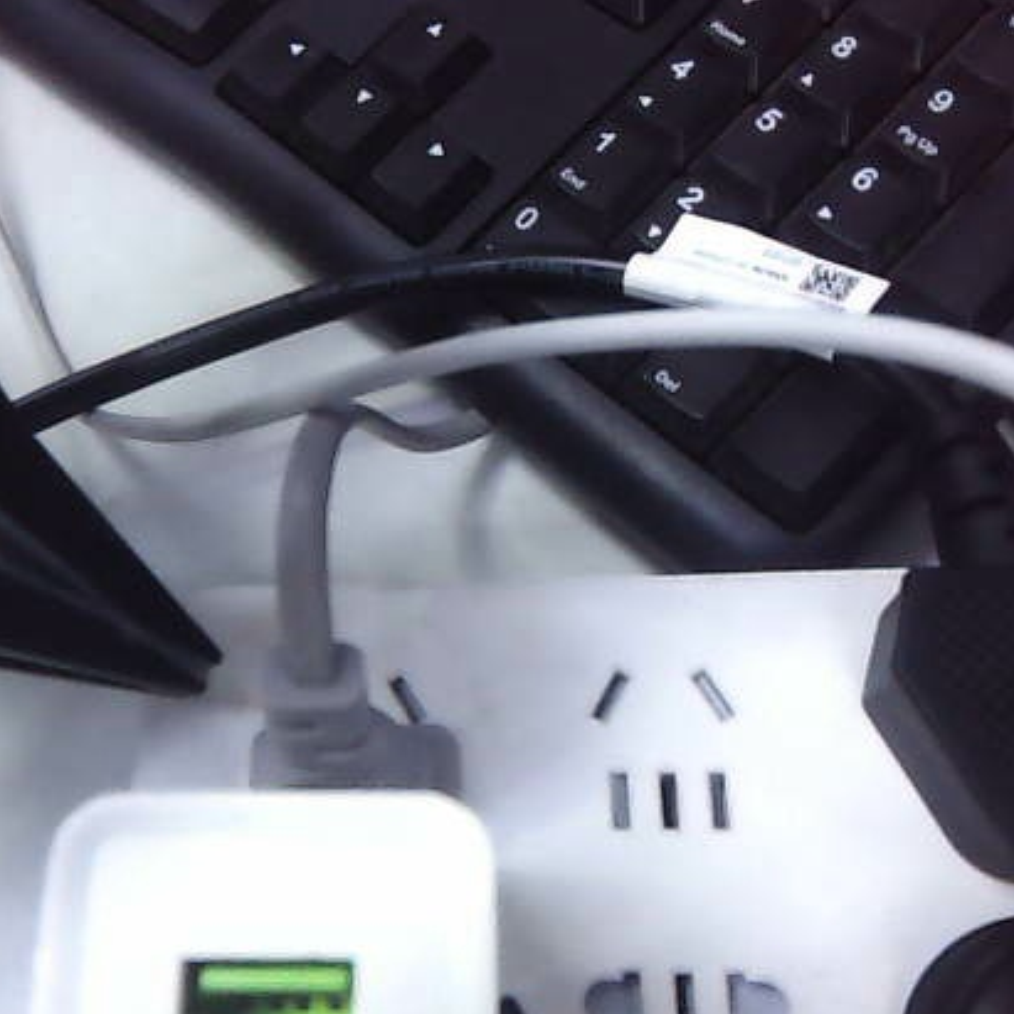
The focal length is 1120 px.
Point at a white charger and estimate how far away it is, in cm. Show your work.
Pixel: (252, 997)
Opposite edges: (35, 986), (494, 986)
Size in pixels = 494 - 35 = 459 px
True size ≈ 3.2 cm
Distance = focal length * true size / size in pixels = 1120 * 3.2 / 459 = 7.8 cm
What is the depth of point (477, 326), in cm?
19.5
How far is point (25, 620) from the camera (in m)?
0.130
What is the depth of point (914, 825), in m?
0.143
